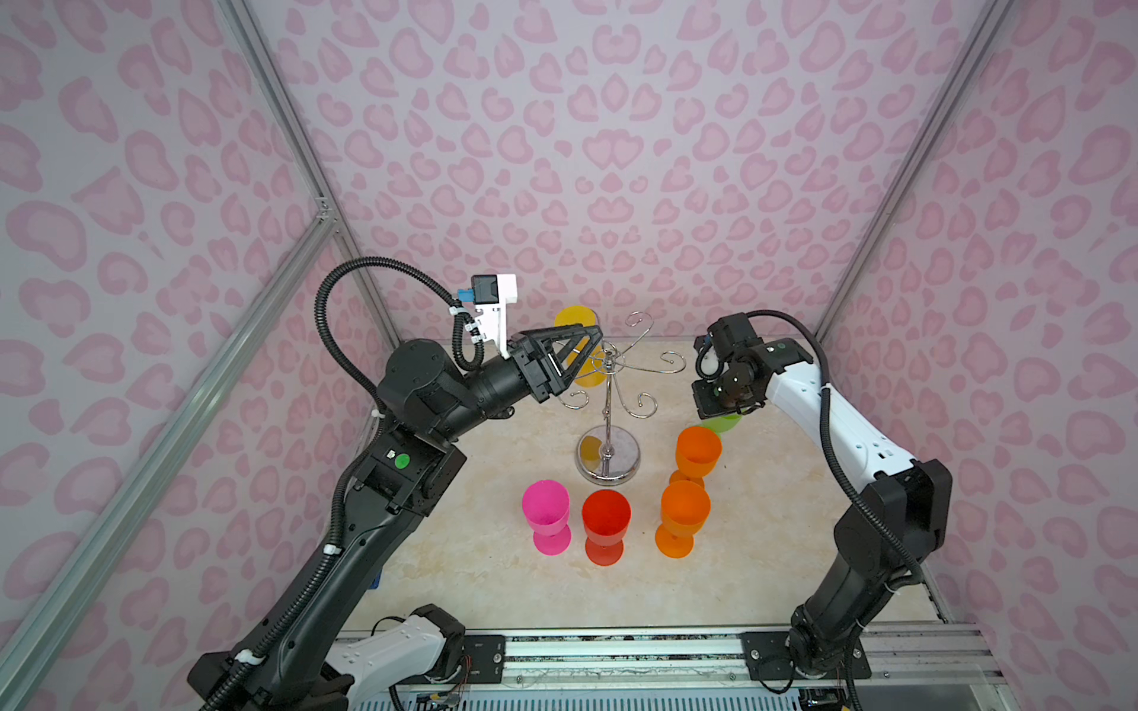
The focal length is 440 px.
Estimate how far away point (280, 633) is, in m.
0.378
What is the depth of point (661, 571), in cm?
84.5
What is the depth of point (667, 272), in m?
1.103
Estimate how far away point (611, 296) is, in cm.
116.1
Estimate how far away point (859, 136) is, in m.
0.865
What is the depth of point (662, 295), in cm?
116.1
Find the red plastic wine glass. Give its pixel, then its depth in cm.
(606, 514), 76.1 cm
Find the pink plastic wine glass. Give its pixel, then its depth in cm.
(547, 506), 79.3 cm
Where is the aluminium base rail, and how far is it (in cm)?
(955, 669), 73.6 cm
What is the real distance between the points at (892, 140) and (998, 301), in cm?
37.0
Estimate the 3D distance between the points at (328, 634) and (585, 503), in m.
0.426
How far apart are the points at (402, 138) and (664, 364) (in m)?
0.669
